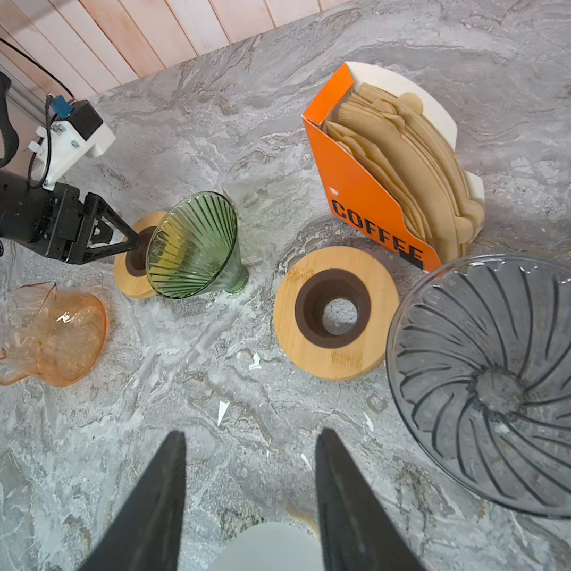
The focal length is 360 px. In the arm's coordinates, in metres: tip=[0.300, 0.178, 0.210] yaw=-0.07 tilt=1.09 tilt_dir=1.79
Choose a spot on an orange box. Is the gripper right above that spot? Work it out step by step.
Orange box: at (360, 202)
Where the gripper would land: (386, 464)
Gap right in the picture ≈ 0.025 m, ignoring height (the point only appears left of the landing spot because of the viewpoint)
Gap up in the picture ≈ 0.163 m
Picture right, in the arm's axes = (cos(yaw), sin(yaw)) = (cos(-0.07), sin(-0.07)) = (0.998, -0.070)
Picture up, in the arm's axes = (-sin(yaw), cos(yaw)) = (0.070, 0.998)
Move = gap right × picture right + gap up × picture up = 0.025 × (0.998, -0.070) + 0.163 × (0.070, 0.998) = (0.036, 0.161) m
New position = tip + move = (0.300, 0.178) + (0.036, 0.161) = (0.336, 0.339) m
Distance to move = √(0.036² + 0.161²) = 0.165 m
Lined up (within 0.02 m)? 0.165 ≥ 0.02, so no
